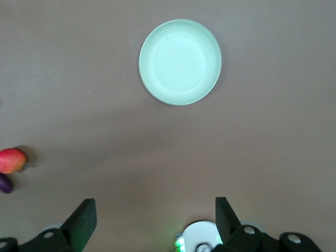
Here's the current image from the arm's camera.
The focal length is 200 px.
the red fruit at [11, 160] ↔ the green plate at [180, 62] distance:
58.5 centimetres
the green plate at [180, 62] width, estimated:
22.7 centimetres
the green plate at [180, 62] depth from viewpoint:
56.8 centimetres
